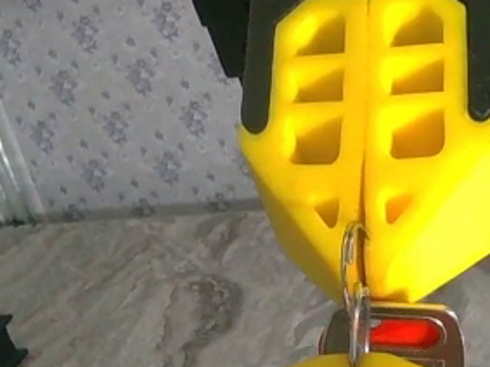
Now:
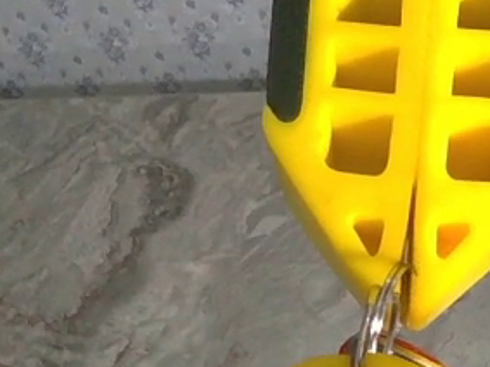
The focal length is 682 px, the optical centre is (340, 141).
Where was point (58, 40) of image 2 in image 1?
[117, 165]
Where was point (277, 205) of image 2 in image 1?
[322, 316]
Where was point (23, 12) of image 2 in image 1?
[86, 141]
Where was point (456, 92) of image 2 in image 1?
moved
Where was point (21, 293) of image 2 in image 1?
out of view
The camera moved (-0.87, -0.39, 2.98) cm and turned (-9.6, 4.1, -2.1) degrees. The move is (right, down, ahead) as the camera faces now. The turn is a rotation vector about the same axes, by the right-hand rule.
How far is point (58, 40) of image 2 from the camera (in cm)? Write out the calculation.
Same point in image 1: (117, 165)
Lens distortion: small
Corrected for the turn = (117, 165) rotated by (9.6, -4.1, 2.1) degrees = (60, 40)
Shift in x = 60 - 58 = 2 px, too small to triangulate
Estimated depth ≈ 86.9 cm
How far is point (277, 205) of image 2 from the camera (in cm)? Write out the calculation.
Same point in image 1: (322, 316)
Lens distortion: small
Corrected for the turn = (322, 316) rotated by (9.6, -4.1, 2.1) degrees = (270, 197)
Shift in y = 197 - 205 = -8 px, too small to triangulate
Estimated depth ≈ 57.9 cm
